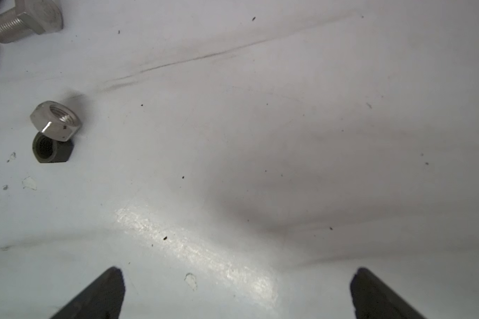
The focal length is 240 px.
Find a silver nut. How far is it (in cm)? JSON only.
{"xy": [57, 122], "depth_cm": 14.5}
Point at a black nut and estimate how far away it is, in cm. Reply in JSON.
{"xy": [50, 151], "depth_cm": 16.3}
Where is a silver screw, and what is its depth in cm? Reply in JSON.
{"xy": [34, 17], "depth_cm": 14.8}
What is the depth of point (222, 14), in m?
0.15
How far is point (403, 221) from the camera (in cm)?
12.7
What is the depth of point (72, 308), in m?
0.07
